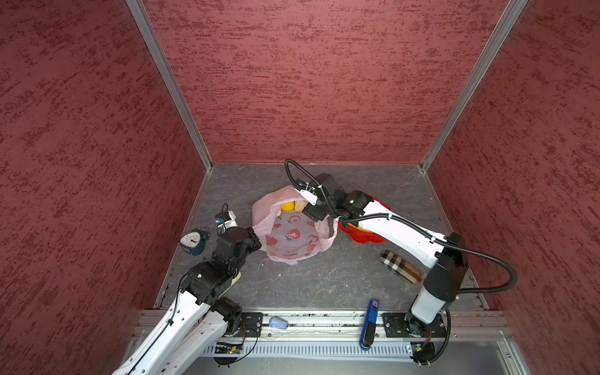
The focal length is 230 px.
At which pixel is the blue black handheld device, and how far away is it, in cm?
(374, 304), 76.7 cm
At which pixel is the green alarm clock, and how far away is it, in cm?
(193, 241), 90.3 cm
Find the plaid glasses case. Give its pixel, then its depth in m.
(402, 268), 0.845 m
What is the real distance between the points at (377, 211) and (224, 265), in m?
0.383
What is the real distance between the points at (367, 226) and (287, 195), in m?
0.407
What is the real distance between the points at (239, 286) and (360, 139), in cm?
85.0
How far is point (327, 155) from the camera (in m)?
1.225
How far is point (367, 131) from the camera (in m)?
1.103
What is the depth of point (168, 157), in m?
0.919
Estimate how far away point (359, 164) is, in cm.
126.0
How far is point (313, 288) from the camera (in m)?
0.834
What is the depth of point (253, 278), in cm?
85.5
